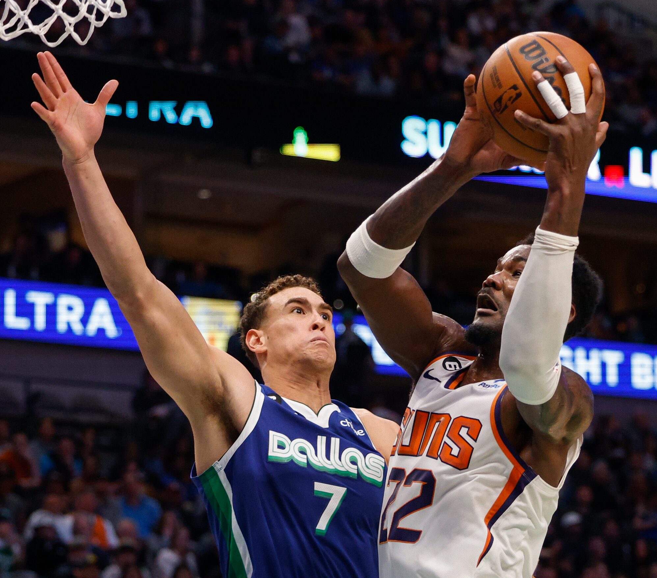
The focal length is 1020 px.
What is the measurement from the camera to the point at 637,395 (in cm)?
1565

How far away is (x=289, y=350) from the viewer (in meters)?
3.76

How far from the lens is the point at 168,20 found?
14.0 metres

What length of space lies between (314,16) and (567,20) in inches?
214

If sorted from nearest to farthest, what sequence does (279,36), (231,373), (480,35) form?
1. (231,373)
2. (279,36)
3. (480,35)

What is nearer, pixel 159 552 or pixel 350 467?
pixel 350 467

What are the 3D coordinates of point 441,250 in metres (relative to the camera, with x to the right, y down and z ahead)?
(2.07, -0.71, 18.65)

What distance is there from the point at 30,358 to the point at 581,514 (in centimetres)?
705

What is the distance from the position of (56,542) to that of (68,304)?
5073mm

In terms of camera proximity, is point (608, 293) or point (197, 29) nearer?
point (197, 29)

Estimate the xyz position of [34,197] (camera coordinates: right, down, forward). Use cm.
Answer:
(-462, -144, 1599)

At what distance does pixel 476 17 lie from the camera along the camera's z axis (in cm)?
1692

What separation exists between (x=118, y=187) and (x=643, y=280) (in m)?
10.1

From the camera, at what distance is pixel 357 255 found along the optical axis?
3.46 m

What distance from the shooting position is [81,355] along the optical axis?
13.3 m

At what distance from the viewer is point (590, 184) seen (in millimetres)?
13838

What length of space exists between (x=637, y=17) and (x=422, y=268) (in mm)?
6768

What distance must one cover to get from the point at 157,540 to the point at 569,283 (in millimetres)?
7054

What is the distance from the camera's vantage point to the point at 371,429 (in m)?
3.89

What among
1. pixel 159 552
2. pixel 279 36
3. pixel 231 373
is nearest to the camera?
pixel 231 373

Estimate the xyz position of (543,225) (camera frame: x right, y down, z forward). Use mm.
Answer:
(570, -167, 2694)

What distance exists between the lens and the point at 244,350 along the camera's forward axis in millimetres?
4036
